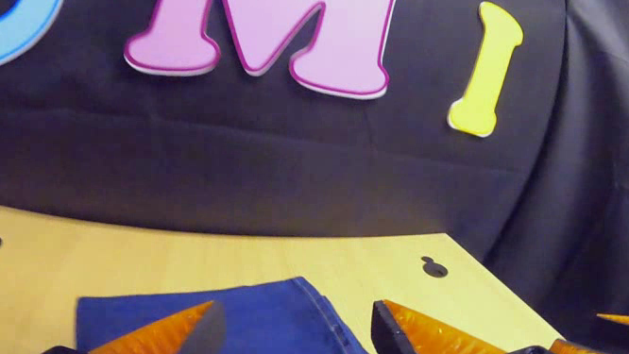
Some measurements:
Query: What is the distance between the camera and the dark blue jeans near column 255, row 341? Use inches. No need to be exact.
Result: 12in.
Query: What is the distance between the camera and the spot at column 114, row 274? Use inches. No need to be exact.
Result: 14in.
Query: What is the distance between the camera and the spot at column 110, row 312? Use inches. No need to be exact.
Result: 11in.
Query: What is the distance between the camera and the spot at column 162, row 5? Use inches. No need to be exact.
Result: 11in.
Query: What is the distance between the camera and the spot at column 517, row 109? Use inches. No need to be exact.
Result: 22in.
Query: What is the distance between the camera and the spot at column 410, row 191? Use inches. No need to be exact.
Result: 23in.
